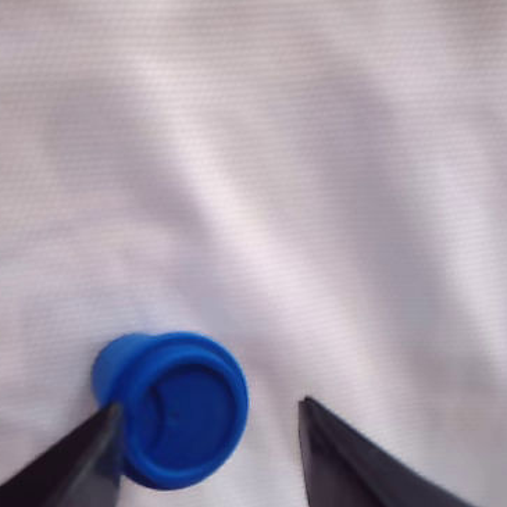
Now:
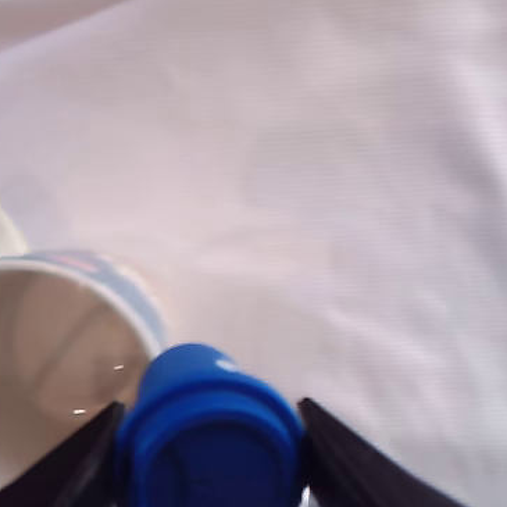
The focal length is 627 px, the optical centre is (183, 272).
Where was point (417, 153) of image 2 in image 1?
[96, 181]
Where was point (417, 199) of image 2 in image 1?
[104, 242]
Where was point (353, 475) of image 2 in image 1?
on the gripper
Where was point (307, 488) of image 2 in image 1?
on the gripper
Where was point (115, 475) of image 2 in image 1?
on the gripper
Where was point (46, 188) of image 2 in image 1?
out of view
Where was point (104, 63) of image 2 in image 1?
out of view
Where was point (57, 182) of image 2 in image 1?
out of view
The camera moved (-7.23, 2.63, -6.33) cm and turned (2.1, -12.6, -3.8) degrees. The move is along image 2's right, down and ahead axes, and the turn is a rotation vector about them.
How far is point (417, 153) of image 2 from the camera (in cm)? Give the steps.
Same point in image 1: (96, 181)
Lens distortion: small
Without the rotation = (96, 181) rotated by (-2.1, 12.6, 3.8) degrees = (240, 204)
Parallax in x = 240 − 417 = -177 px
Pixels from centre = 240 − 183 = 57 px
Depth = (focal length × move right − pixels from centre × move ahead) / parallax = (627 × (-7.23) − 57 × (-6.33)) / (-177) = (-4533.21 − (-360.81)) / (-177) = -4172.4 / (-177) = 23.6 cm
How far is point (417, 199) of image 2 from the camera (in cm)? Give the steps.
Same point in image 1: (104, 242)
Lens distortion: small
Without the rotation = (104, 242) rotated by (-2.1, 12.6, 3.8) degrees = (244, 265)
Parallax in x = 244 − 417 = -173 px
Pixels from centre = 244 − 183 = 61 px
Depth = (focal length × move right − pixels from centre × move ahead) / parallax = (627 × (-7.23) − 61 × (-6.33)) / (-173) = (-4533.21 − (-386.13)) / (-173) = -4147.08 / (-173) = 24.0 cm
